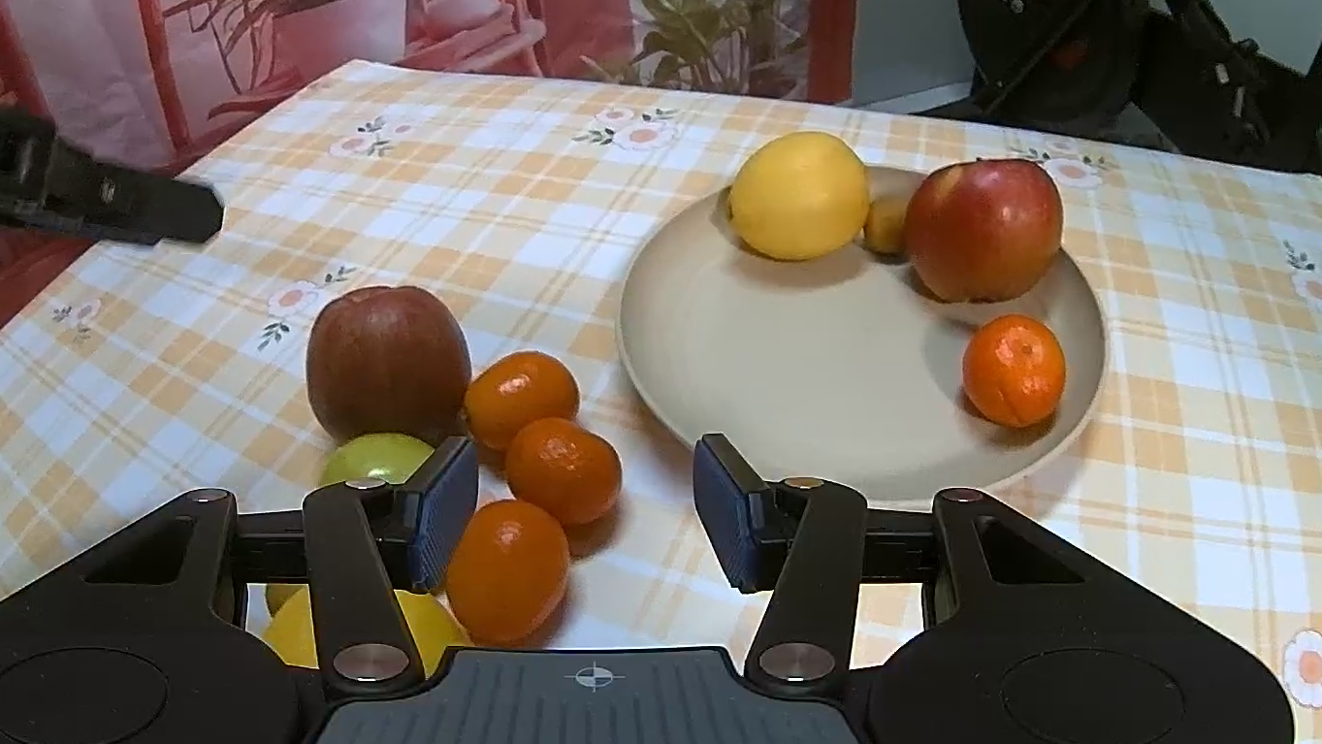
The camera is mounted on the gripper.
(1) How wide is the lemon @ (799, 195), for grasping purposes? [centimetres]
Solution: 6.2
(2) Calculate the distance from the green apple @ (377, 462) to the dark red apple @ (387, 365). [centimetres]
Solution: 3.7
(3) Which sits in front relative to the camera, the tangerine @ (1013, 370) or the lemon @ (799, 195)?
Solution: tangerine
